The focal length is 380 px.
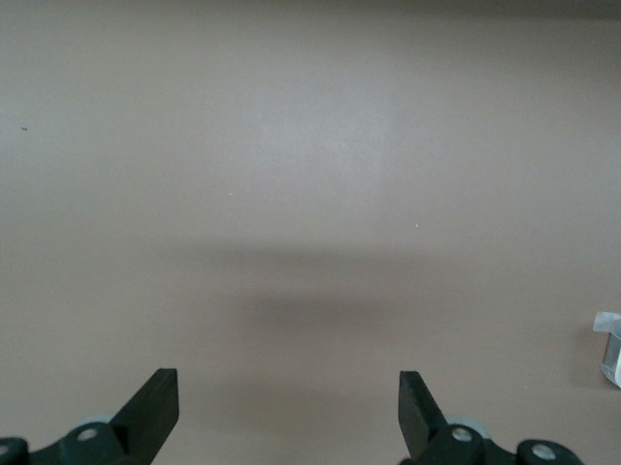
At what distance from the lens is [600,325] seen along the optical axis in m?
0.567

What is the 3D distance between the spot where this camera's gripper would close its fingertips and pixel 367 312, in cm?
41.9

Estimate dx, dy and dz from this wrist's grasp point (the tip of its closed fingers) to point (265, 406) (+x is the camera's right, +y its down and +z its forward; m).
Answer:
(-0.066, 0.206, 0.428)

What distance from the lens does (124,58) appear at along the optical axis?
0.527 m

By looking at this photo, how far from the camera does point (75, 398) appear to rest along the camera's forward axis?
595 mm

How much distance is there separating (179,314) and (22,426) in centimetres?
32.3

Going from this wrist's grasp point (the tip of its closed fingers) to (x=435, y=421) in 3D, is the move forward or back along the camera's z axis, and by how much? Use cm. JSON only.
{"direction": "back", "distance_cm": 5.0}

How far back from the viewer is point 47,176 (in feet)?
1.806

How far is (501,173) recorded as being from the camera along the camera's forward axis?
540 millimetres

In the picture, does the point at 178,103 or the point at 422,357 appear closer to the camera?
the point at 178,103

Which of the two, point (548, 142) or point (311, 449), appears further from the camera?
point (311, 449)

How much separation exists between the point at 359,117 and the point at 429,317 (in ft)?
1.029

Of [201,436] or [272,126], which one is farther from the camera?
[201,436]

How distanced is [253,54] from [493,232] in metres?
0.429

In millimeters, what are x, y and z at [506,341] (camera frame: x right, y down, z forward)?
(295, 161, 572)

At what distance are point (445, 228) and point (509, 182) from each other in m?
0.112

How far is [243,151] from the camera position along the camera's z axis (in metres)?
0.542

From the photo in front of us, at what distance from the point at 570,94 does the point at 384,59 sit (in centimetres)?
26.6

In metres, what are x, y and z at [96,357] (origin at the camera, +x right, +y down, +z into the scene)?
(-0.341, 0.191, 0.586)

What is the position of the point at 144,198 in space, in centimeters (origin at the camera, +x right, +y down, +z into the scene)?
(-25.0, -5.7, 55.3)

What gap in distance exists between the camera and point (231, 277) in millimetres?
566

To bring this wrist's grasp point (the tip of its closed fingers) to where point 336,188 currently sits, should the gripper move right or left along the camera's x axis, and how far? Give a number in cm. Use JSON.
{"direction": "right", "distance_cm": 4.3}

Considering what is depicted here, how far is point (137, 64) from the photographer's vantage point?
20.78 inches

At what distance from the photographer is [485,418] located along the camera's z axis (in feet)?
1.932

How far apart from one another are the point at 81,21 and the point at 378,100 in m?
0.431
